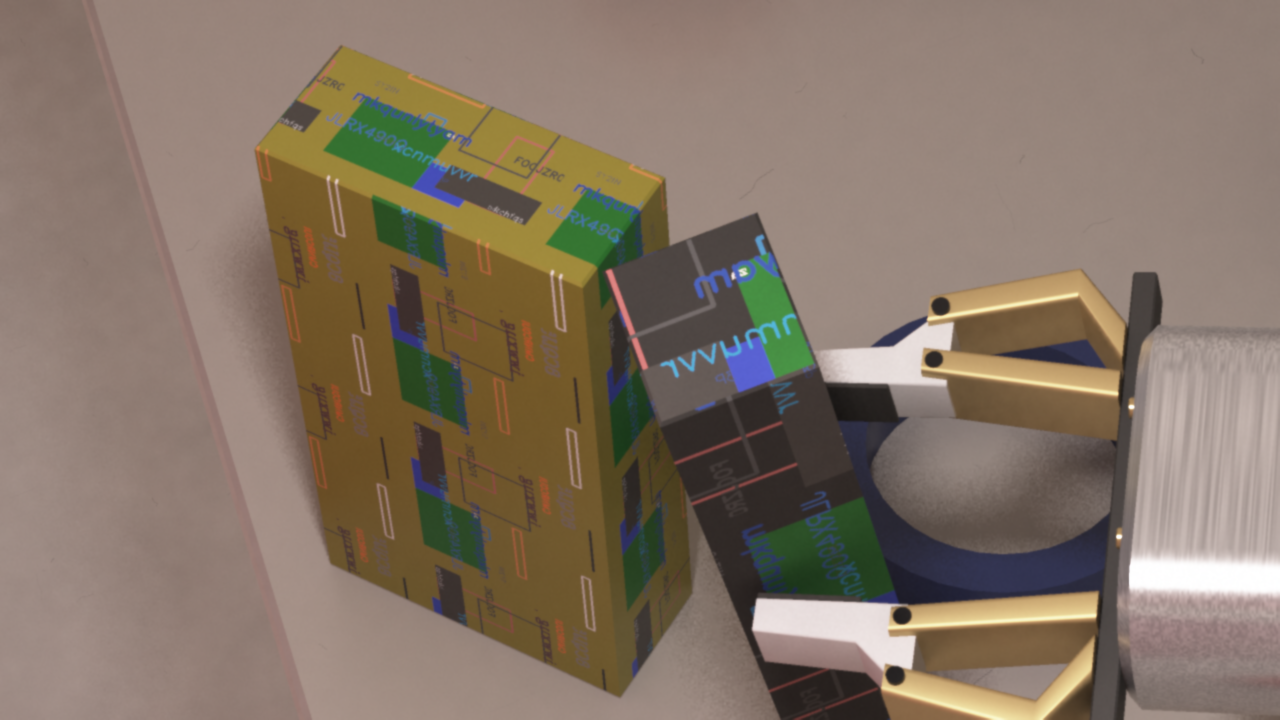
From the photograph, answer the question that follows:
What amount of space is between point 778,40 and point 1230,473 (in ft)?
1.274

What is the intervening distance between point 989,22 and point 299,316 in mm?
305

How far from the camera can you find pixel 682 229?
123.0cm

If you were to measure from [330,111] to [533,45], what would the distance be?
26.3cm

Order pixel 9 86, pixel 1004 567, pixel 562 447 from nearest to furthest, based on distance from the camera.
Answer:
pixel 562 447 < pixel 1004 567 < pixel 9 86

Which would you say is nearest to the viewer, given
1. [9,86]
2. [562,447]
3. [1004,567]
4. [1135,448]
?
[1135,448]

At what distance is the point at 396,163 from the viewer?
1.012 meters

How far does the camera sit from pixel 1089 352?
116.3cm

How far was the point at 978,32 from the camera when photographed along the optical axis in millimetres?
1275

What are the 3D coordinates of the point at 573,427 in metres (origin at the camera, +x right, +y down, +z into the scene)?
(-0.017, 0.017, 1.034)

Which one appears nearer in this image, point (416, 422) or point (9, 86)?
point (416, 422)

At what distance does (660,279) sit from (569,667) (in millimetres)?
246

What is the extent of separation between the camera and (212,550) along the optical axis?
7.253 feet

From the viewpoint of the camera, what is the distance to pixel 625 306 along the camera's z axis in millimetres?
904

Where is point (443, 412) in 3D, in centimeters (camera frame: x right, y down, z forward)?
(-5.1, 1.4, 106.3)

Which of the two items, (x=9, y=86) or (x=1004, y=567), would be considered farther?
(x=9, y=86)

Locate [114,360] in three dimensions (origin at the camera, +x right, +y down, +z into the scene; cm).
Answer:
(-29.7, 0.0, 229.7)

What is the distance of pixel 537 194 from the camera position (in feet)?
3.291

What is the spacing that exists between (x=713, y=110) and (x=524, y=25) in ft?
0.232

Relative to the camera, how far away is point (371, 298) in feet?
3.414

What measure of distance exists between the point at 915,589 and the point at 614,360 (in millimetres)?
145

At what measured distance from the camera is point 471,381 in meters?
1.044
